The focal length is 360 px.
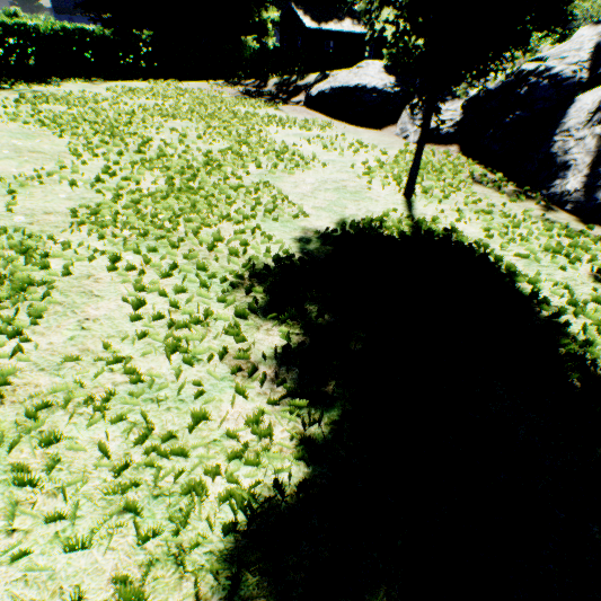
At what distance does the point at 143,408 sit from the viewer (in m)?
2.07

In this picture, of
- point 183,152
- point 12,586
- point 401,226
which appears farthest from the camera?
point 183,152

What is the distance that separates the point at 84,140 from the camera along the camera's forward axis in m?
6.50

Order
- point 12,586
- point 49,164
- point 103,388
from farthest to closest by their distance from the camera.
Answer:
point 49,164
point 103,388
point 12,586

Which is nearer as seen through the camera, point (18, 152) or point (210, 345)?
point (210, 345)

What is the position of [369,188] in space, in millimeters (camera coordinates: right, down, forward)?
(1038, -1690, 5465)

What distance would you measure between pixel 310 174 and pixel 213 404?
4669mm

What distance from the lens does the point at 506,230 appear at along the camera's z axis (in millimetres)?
4438

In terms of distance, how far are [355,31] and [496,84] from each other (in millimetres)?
39887

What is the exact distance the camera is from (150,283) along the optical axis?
120 inches

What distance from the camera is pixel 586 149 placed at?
5.44m

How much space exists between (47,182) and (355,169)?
4.63 meters

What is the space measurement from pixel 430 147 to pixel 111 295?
7.52 metres

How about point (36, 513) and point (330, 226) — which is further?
point (330, 226)

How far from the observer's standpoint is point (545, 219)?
16.2 ft

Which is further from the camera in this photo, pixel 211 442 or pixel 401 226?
pixel 401 226

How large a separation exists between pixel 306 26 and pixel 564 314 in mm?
44024

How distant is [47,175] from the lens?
192 inches

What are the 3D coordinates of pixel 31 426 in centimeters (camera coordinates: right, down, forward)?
(-139, 65, 185)

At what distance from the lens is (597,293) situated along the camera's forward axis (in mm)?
3504

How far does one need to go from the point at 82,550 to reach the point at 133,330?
143cm

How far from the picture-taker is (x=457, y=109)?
8283 millimetres

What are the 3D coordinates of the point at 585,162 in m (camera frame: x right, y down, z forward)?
(4.25, -2.05, 5.38)
